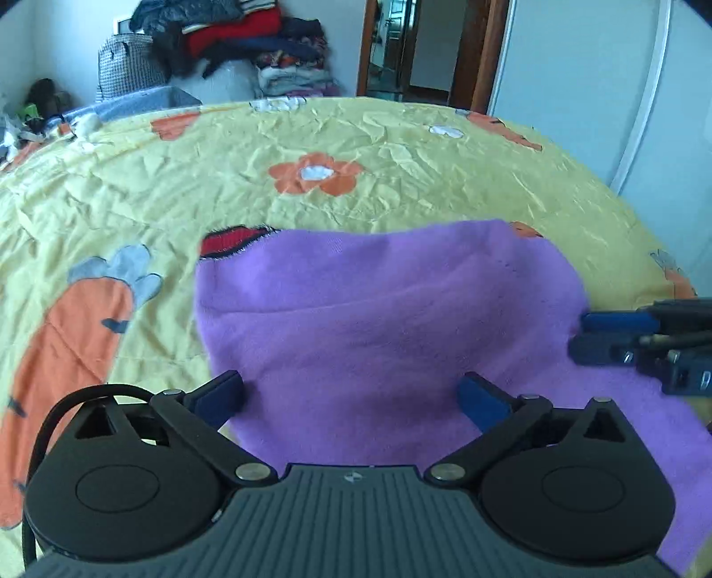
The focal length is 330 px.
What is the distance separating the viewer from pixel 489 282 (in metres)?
0.181

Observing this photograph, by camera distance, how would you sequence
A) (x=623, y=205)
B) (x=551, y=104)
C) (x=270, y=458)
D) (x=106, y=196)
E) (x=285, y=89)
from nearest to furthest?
(x=270, y=458)
(x=106, y=196)
(x=623, y=205)
(x=551, y=104)
(x=285, y=89)

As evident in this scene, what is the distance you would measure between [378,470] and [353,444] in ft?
0.215

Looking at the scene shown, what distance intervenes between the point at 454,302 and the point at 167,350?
161 millimetres

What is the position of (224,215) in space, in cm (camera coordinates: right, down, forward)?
(-10.5, -7.0, 25.7)

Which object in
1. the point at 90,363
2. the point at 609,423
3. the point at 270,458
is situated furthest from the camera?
the point at 90,363

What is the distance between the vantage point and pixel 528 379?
0.482ft

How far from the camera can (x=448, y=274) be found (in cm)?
19.0

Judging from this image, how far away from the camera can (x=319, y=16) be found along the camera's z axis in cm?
155.8

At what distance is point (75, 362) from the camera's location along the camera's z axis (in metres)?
0.150

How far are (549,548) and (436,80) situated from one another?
13.865 feet

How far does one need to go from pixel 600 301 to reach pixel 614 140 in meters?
0.719

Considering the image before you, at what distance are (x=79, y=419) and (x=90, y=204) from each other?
31.9 centimetres

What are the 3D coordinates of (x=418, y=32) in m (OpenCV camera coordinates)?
(0.784, -3.076, 2.841)

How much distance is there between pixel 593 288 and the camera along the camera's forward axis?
0.758 ft

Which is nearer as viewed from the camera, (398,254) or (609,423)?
(609,423)

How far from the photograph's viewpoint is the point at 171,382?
15.3 cm

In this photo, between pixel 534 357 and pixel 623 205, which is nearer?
pixel 534 357

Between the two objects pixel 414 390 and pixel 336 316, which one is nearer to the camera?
pixel 414 390

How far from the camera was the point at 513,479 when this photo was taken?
54 mm

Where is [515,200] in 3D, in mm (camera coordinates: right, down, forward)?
(179, -107, 318)

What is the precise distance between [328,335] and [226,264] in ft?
0.307

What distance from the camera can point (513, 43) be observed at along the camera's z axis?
88.8 centimetres
